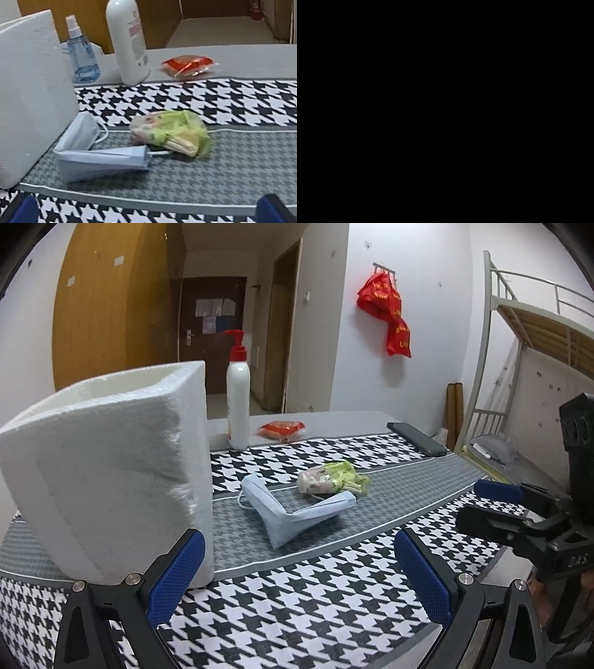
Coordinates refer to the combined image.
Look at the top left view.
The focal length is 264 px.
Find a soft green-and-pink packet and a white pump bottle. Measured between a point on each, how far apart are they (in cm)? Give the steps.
Soft green-and-pink packet: at (171, 131), depth ≈ 26.7 cm
White pump bottle: at (127, 41), depth ≈ 39.3 cm
Offset in the image plane ≈ 14.4 cm
Depth offset = 39.3 − 26.7 = 12.6 cm
Straight-line distance = √(offset in the image plane² + depth offset²) = √(14.4² + 12.6²) = 19.1 cm
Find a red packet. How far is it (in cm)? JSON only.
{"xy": [186, 65], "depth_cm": 40.3}
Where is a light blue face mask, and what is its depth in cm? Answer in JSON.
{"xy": [102, 155], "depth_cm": 23.4}
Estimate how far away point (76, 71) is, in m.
0.481
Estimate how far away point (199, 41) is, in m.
2.821
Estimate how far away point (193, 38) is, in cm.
294.3
